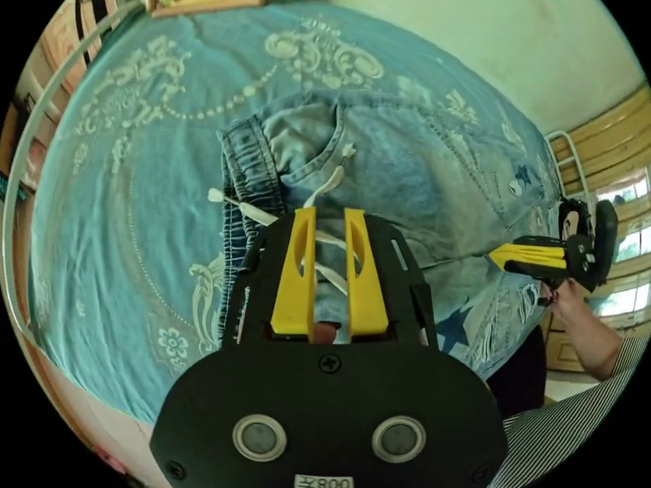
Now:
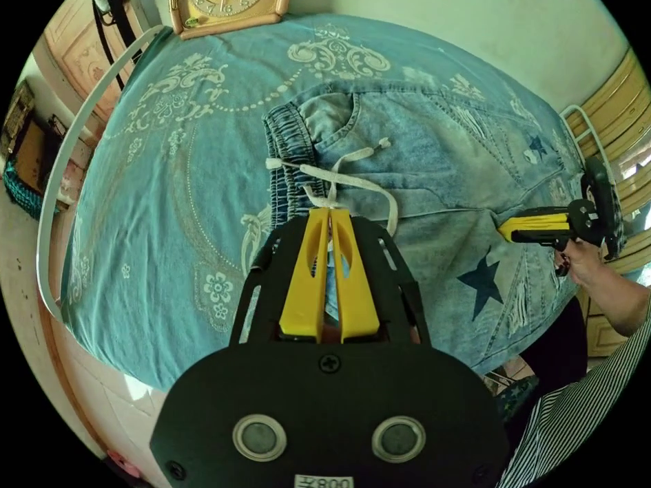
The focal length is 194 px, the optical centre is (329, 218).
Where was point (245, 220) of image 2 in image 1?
[194, 271]
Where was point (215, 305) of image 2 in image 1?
[172, 359]
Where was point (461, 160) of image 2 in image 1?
[449, 202]
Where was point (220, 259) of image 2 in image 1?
[170, 314]
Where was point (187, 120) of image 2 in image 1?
[133, 125]
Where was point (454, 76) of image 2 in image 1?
[450, 91]
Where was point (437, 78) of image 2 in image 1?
[433, 93]
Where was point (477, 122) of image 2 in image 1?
[470, 151]
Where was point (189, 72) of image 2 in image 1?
[149, 60]
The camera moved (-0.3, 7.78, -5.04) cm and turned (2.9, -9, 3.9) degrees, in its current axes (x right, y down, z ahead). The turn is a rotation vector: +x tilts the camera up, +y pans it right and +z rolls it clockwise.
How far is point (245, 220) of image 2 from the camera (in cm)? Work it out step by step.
Same point in image 1: (194, 271)
Lens distortion: too large to triangulate
Estimated depth ≈ 25.7 cm
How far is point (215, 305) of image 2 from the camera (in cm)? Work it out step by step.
Same point in image 1: (172, 359)
Lens distortion: too large to triangulate
Estimated depth ≈ 21.9 cm
